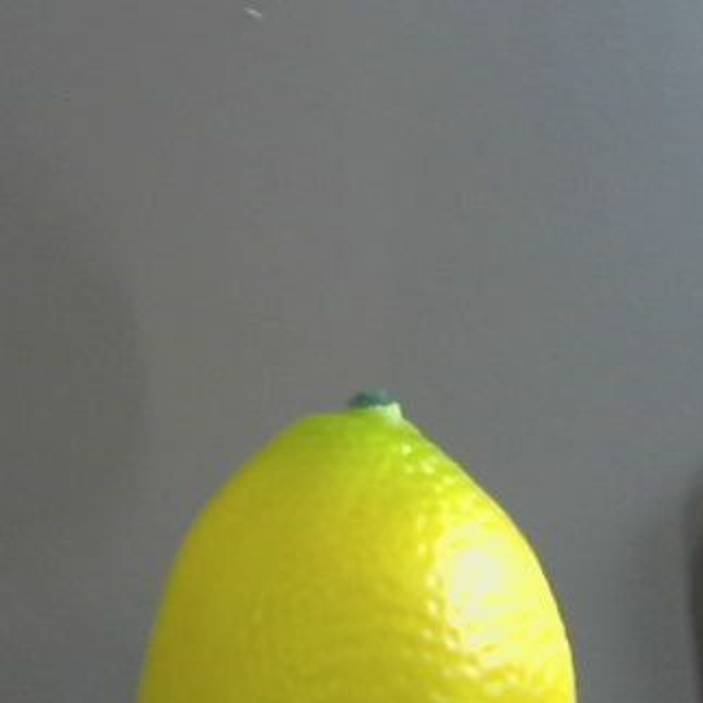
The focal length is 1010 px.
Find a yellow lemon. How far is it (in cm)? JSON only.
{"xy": [358, 614], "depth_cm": 12.0}
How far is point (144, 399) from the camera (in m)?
0.25
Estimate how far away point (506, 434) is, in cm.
27.0
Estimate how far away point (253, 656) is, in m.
0.12
